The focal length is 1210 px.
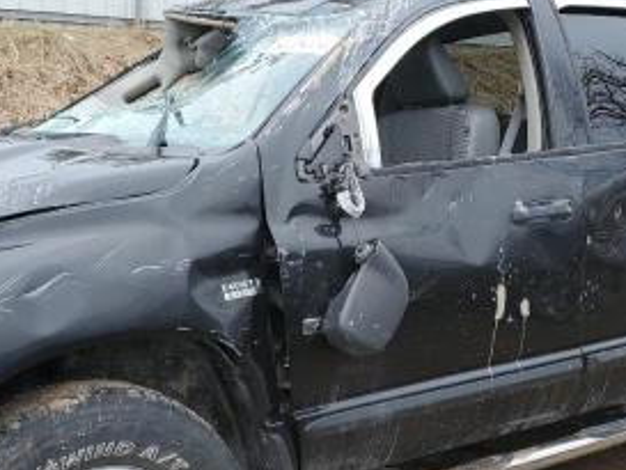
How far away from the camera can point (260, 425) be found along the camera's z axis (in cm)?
329

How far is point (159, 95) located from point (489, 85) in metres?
1.12

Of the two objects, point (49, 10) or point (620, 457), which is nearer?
point (620, 457)

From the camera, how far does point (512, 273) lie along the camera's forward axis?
12.3ft

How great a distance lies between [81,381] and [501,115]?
1865 mm

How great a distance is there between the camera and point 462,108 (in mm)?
3958

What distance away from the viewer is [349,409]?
3.43 metres

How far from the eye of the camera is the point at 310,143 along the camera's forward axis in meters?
3.37

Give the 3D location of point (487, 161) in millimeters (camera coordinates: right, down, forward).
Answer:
(536, -223, 3763)

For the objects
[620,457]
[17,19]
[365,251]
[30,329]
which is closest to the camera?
[30,329]

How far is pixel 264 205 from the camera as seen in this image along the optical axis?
3.25 metres

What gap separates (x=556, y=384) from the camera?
13.0 feet

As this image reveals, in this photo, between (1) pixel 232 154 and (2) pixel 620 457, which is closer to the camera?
(1) pixel 232 154

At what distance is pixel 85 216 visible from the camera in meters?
2.99

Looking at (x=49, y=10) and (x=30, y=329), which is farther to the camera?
(x=49, y=10)

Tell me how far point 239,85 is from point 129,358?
96 centimetres

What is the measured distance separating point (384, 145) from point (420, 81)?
291 millimetres

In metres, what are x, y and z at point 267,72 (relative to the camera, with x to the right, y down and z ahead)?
(-0.14, -0.49, 3.66)

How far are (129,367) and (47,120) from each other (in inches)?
58.4

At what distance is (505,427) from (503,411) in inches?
3.4

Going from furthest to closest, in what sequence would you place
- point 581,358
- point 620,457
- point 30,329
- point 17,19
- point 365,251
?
point 17,19, point 620,457, point 581,358, point 365,251, point 30,329

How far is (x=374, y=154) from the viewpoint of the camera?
3.53 meters

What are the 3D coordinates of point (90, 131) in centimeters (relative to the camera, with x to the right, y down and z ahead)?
(-72, -33, 393)
